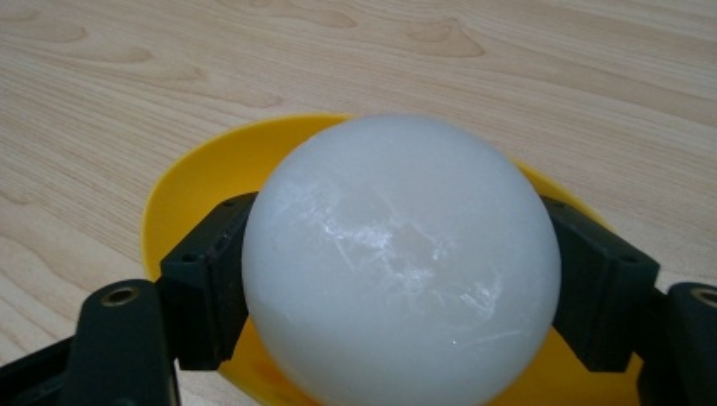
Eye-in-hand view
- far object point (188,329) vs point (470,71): point (470,71)
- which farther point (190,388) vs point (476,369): point (190,388)
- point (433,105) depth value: 170 mm
